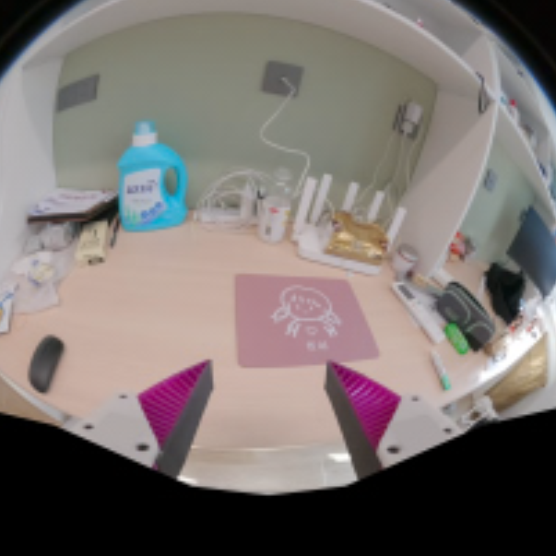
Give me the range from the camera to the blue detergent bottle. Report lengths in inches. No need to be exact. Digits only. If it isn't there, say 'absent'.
18
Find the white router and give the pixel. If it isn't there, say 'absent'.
(341, 258)
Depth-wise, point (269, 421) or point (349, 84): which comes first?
point (269, 421)
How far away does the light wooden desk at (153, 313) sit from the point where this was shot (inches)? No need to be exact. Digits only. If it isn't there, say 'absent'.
15
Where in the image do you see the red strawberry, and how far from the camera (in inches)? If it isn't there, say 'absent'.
absent
